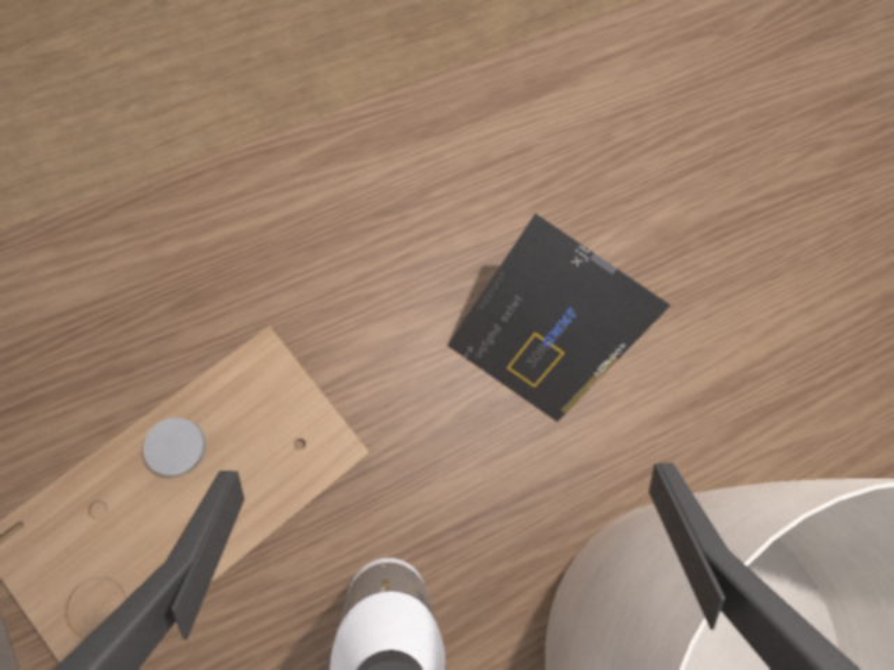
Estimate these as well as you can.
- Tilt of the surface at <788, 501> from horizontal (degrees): 89 deg
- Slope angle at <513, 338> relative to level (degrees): 51 deg
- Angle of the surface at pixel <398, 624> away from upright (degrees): 20 deg
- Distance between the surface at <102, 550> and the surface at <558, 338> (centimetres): 29.7 cm
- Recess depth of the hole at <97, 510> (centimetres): 0.4 cm
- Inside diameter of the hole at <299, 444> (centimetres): 0.8 cm
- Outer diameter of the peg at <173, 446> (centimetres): 3.4 cm
